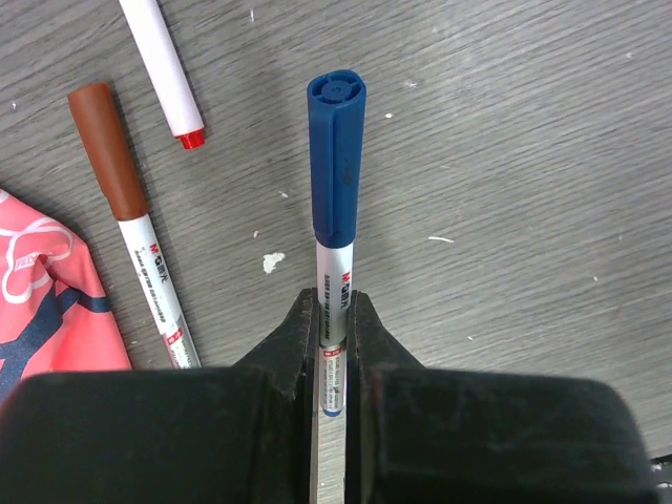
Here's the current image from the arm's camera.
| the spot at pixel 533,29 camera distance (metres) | 0.126 |
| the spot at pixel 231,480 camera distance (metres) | 0.033 |
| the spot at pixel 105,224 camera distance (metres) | 0.147 |
